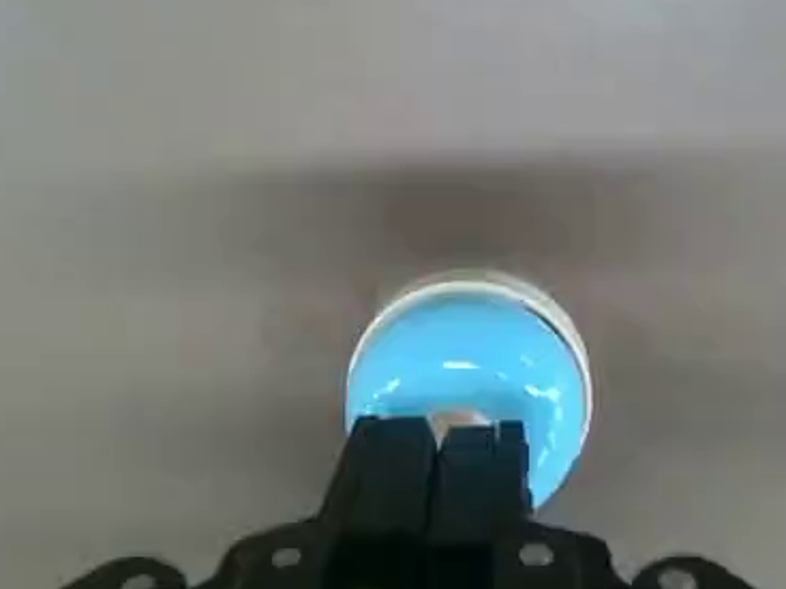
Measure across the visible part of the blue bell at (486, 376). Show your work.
Physical span ≈ 5.9 cm
Edge pixels: (366, 328), (589, 418)
Apparent span = sqrt((589 - 366)^2 + (418 - 328)^2) = 240 px
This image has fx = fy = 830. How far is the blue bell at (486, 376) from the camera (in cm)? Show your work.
Distance = focal length * physical span / apparent span = 830 * 5.9 / 240 = 20.4 cm
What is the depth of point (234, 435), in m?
0.223
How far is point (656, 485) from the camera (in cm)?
22.0
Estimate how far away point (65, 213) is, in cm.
21.5
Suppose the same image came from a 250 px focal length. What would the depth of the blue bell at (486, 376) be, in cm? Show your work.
Distance = focal length * physical span / apparent span = 250 * 5.9 / 240 = 6.1 cm
